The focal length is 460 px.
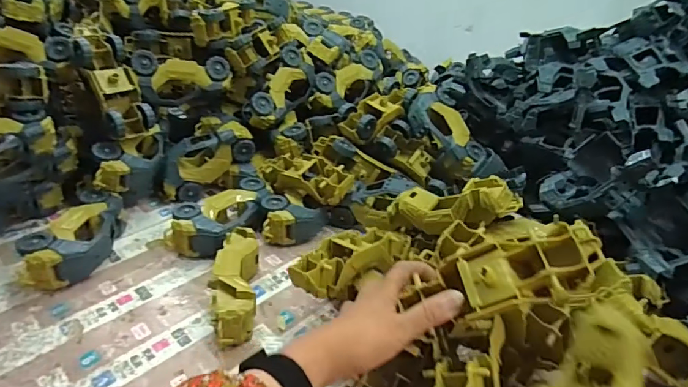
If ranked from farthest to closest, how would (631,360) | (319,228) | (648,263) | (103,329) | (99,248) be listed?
(319,228) > (99,248) > (103,329) > (648,263) > (631,360)

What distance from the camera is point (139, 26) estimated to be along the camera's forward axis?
0.850 metres

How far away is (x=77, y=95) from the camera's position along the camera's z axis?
77.2 cm

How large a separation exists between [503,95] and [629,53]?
0.712ft

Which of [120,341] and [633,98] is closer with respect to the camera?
[120,341]

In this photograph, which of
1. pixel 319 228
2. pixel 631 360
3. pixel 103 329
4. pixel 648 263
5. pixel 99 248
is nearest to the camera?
pixel 631 360

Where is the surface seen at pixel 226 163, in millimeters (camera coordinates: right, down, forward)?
(-196, -50, 765)

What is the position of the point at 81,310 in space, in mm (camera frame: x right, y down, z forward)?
(-317, 141, 566)

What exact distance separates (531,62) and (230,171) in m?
0.531

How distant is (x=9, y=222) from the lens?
2.316 feet

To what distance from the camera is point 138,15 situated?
830 millimetres

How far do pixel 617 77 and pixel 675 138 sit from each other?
0.352 ft

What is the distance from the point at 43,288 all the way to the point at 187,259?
170 millimetres

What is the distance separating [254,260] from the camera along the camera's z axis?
24.11 inches

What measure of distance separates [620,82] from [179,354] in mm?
643

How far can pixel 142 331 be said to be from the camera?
0.544m

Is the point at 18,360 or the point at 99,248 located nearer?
the point at 18,360

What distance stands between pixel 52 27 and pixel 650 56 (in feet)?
3.150

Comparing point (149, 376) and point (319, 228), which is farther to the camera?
point (319, 228)

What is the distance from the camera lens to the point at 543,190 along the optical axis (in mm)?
572

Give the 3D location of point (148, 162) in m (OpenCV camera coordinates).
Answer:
(-0.302, -0.048, 0.714)

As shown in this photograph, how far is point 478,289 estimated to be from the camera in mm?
397

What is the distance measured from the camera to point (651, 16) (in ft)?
2.044
